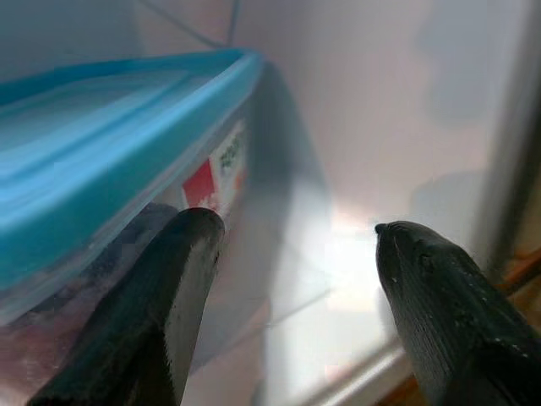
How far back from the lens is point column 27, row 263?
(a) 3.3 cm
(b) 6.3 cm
b
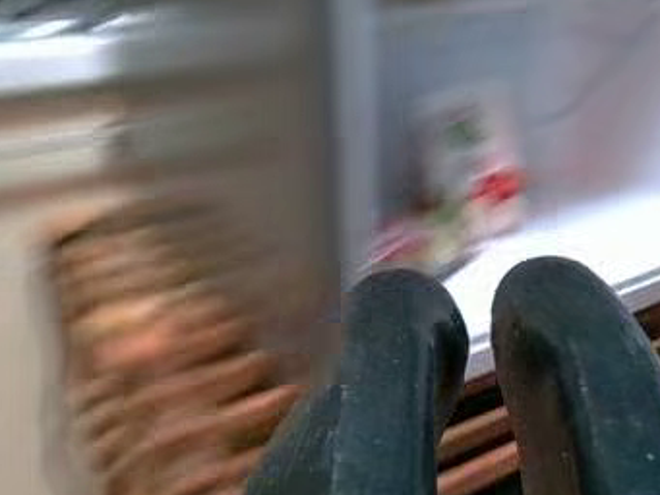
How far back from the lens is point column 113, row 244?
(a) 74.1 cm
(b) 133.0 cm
a
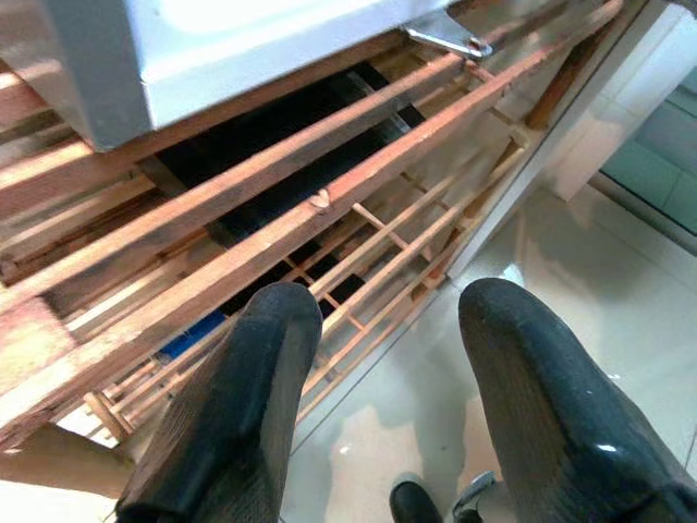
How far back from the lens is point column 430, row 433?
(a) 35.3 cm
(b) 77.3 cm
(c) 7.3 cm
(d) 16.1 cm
b
